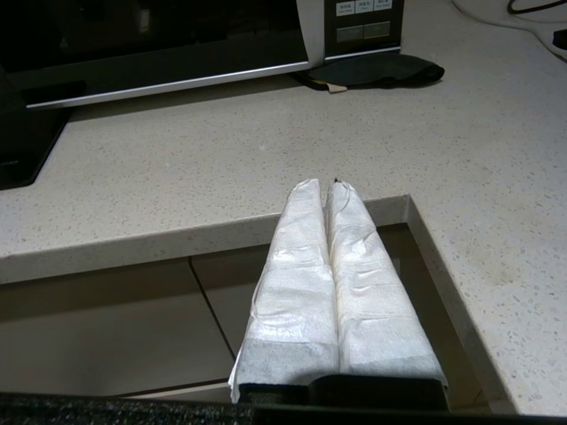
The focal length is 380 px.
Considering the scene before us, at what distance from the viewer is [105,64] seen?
0.440 m

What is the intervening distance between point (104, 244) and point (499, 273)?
324 millimetres

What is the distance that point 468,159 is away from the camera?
1.152ft

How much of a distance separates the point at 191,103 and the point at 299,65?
0.146 metres

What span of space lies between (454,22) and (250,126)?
37.5 centimetres

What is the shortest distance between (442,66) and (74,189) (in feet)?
1.497

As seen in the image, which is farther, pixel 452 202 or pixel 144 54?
pixel 144 54

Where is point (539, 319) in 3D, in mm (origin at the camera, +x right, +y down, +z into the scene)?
(170, 71, 247)

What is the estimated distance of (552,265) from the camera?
0.897ft

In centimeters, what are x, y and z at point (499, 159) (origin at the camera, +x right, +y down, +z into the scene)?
(20.2, -5.0, 35.0)

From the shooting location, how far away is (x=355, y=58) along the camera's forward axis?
0.469 metres

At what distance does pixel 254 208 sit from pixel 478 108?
0.266m

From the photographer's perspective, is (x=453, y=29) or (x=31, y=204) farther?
(x=453, y=29)

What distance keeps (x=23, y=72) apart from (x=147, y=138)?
0.162m

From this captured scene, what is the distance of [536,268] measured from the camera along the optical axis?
10.73 inches

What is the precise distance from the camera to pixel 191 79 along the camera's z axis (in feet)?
1.513

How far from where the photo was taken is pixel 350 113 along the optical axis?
42.7cm

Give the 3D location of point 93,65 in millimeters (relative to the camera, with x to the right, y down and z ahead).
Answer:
(-223, -173, 440)

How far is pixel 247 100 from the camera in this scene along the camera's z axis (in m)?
0.478

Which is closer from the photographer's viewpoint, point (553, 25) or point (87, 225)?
point (87, 225)

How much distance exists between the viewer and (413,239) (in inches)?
13.29
